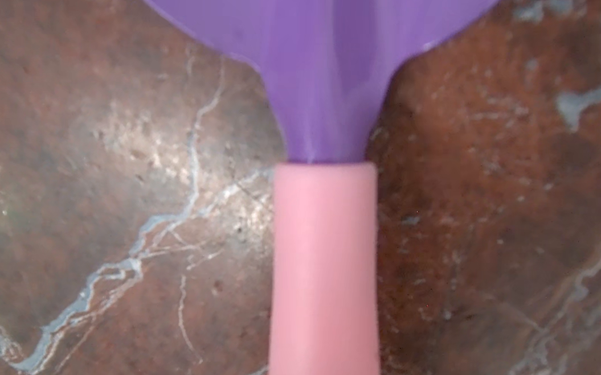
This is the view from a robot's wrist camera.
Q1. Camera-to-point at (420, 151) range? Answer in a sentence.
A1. In this image, the depth of the point at (420, 151) is roughly 7.5 cm.

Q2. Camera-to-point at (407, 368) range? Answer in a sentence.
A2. In this image, the depth of the point at (407, 368) is roughly 8.8 cm.

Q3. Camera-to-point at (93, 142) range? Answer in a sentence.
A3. In this image, the depth of the point at (93, 142) is roughly 8.7 cm.

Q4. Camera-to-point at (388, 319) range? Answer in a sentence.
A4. In this image, the depth of the point at (388, 319) is roughly 8.5 cm.

